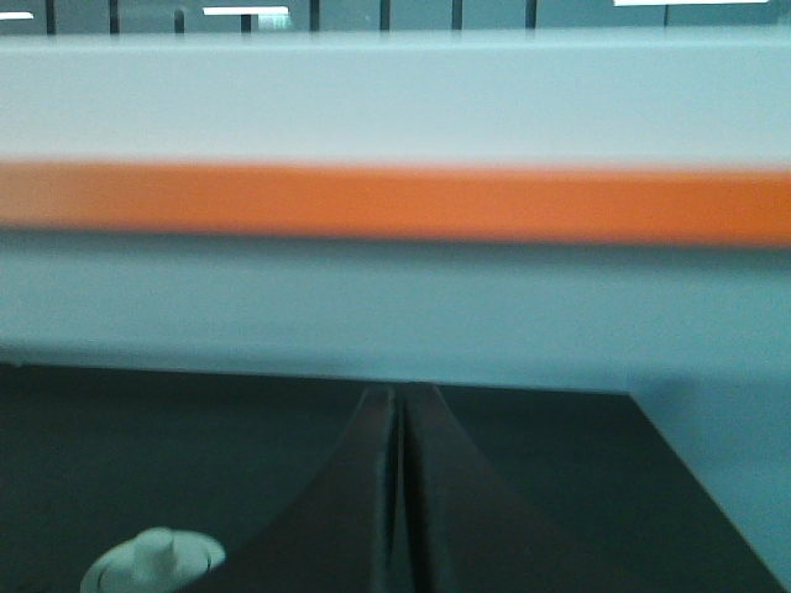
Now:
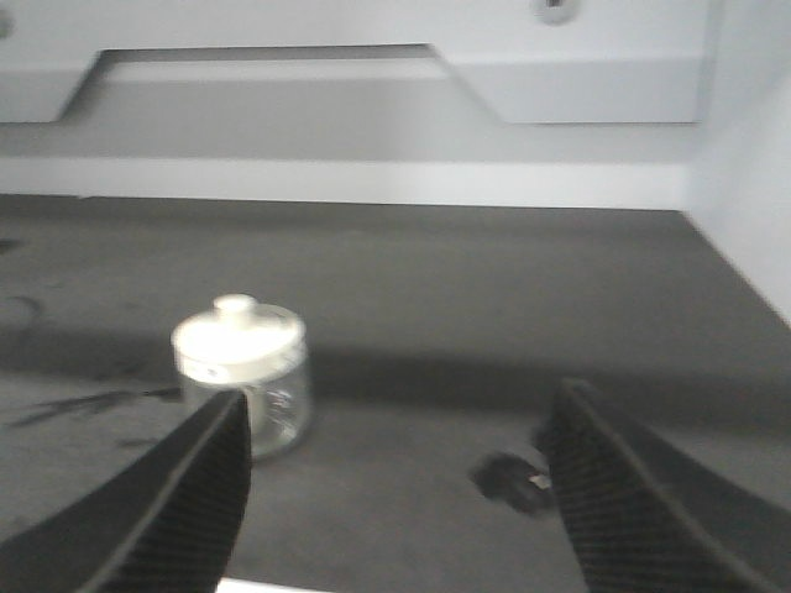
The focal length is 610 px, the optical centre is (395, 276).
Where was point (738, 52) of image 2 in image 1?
hidden
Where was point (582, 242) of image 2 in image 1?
[542, 435]
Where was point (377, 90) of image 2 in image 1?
hidden
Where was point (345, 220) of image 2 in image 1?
[295, 402]
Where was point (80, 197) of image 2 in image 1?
[10, 368]
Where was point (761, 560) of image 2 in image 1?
on the gripper
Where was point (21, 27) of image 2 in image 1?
out of view
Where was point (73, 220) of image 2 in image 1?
out of view
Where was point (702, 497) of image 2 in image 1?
on the gripper
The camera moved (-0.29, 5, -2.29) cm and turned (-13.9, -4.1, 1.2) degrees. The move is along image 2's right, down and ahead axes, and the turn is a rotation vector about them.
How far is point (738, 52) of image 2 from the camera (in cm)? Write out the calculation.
In image 1: hidden, so can't triangulate
Depth ≈ 72.0 cm
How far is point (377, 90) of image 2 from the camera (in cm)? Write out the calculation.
In image 1: hidden, so can't triangulate
Depth ≈ 91.5 cm
